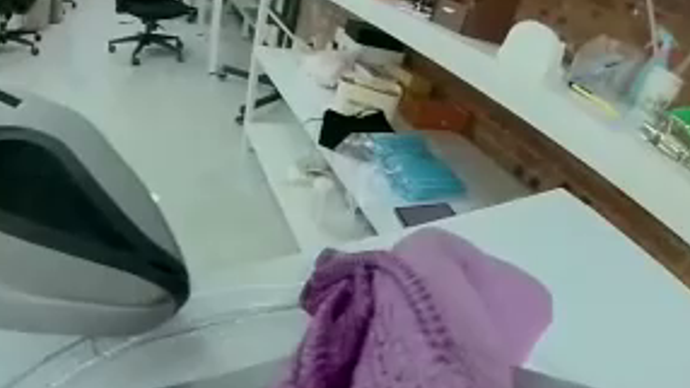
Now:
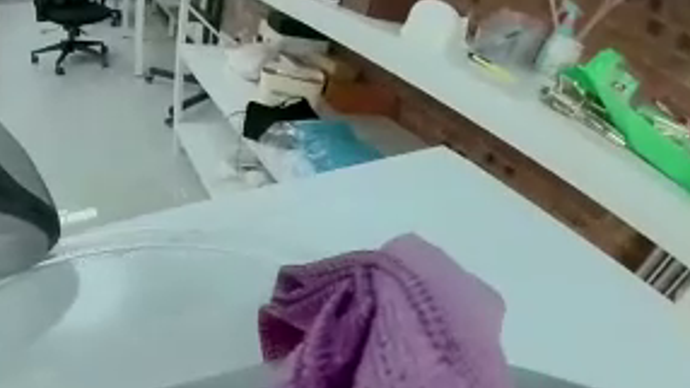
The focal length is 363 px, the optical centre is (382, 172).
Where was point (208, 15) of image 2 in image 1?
[284, 18]
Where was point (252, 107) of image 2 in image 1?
[328, 115]
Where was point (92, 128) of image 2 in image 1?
[164, 120]
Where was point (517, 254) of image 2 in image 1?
[648, 320]
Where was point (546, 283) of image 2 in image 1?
[676, 353]
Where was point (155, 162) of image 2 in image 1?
[223, 158]
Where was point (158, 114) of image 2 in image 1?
[229, 111]
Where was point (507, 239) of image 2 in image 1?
[638, 303]
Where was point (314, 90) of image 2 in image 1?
[391, 102]
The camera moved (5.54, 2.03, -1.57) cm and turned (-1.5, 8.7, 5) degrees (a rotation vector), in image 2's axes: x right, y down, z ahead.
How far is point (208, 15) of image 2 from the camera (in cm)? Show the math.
Same point in image 1: (284, 18)
Lens distortion: too large to triangulate
Estimated depth ≈ 210.6 cm
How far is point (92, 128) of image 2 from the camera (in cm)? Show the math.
Same point in image 1: (164, 120)
Lens distortion: too large to triangulate
Estimated depth ≈ 177.4 cm
